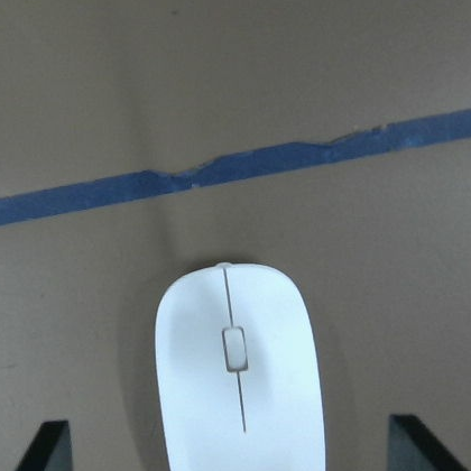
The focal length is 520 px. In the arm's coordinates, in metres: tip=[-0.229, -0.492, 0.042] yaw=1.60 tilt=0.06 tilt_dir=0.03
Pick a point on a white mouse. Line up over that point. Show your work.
White mouse: at (236, 356)
Where the gripper would land: (220, 392)
Error right in the image: about 0.005 m
Error up in the image: about 0.014 m
Image right, in the arm's axes = (cos(yaw), sin(yaw)) = (cos(1.60), sin(1.60)) = (-0.029, 1.000)
Image up, in the arm's axes = (-sin(yaw), cos(yaw)) = (-1.000, -0.029)
Move = error right * image right + error up * image up = 0.005 * (-0.029, 1.000) + 0.014 * (-1.000, -0.029) = (-0.014, 0.005) m
Target = tip + move = (-0.229, -0.492) + (-0.014, 0.005) = (-0.243, -0.487) m
Length of the move = sqrt((-0.014)^2 + 0.005^2) = 0.015 m
Lined up to begin with (within 0.02 m)? 0.015 < 0.02, so yes
